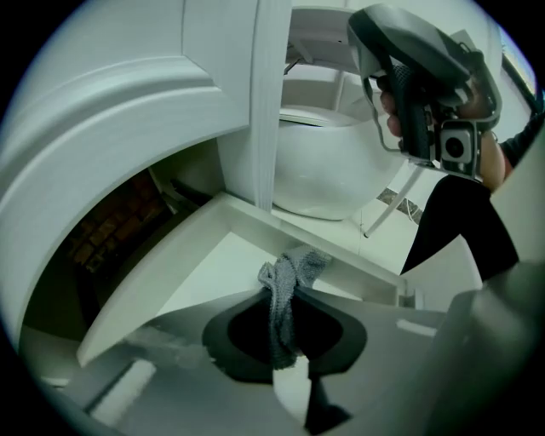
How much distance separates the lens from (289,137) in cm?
34.0

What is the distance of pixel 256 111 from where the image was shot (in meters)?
0.092

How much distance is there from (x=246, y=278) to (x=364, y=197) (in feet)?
1.809

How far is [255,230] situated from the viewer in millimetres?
151

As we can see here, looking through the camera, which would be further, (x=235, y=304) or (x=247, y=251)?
(x=247, y=251)

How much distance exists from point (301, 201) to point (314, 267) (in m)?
0.452

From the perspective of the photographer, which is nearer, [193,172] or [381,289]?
[381,289]

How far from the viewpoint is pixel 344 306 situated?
0.208 feet

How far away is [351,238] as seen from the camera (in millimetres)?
605

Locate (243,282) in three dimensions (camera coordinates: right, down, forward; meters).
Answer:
(-0.037, 0.073, 0.143)

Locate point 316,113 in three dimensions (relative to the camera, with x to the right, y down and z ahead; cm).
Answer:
(12.8, -33.5, 32.2)

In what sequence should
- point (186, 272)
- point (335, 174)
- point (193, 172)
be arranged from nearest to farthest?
point (186, 272), point (193, 172), point (335, 174)

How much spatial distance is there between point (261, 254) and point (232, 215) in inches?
2.46

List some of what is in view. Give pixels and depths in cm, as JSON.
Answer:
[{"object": "grey cloth", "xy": [298, 264], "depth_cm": 10.7}]

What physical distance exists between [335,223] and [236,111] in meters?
0.686

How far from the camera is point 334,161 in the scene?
367mm

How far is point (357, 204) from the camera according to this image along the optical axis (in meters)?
0.509

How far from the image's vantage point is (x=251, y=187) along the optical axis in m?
0.147
